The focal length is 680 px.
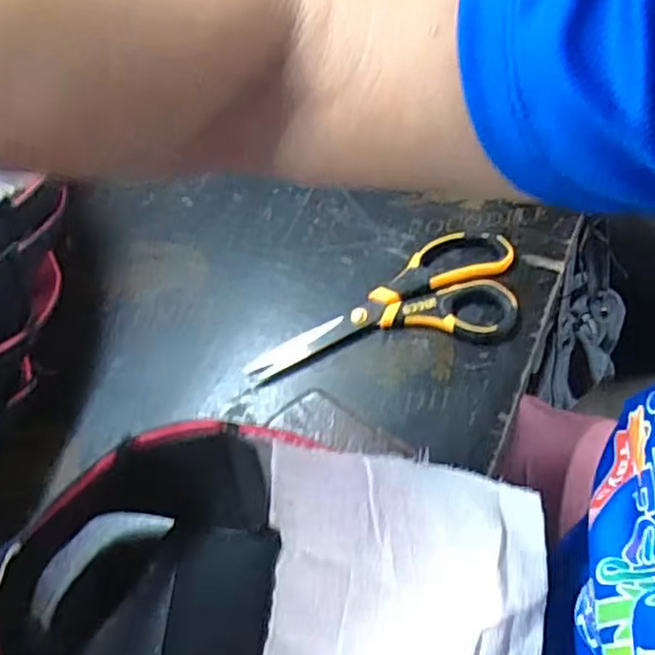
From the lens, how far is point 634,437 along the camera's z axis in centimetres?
28.6

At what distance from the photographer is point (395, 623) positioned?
0.33 metres

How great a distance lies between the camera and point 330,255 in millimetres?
513

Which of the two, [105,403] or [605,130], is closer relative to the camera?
[605,130]

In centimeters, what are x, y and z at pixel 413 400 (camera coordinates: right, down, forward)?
(5.7, 4.8, 44.5)

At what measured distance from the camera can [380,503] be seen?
35.9cm

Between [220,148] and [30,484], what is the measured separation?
30.8 cm

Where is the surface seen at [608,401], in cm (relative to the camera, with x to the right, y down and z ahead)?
(48.9, 12.9, 115.1)

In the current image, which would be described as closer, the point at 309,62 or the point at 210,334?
the point at 309,62

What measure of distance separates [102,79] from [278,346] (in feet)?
0.92

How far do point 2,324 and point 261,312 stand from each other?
0.551 feet

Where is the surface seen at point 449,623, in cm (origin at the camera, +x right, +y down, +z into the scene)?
(5.9, 14.4, 32.5)

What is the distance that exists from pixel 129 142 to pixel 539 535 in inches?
10.54

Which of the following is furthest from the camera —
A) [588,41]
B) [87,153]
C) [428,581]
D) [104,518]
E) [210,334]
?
[210,334]

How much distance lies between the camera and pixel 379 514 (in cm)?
35.9

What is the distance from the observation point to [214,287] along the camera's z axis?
514 millimetres

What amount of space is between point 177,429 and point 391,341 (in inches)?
6.89

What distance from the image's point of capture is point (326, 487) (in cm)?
36.1

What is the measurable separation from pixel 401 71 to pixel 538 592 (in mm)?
255

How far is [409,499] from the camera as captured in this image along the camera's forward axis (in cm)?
35.8

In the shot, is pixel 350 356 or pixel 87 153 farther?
pixel 350 356

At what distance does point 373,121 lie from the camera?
23.4 centimetres

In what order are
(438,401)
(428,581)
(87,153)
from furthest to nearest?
(438,401)
(428,581)
(87,153)
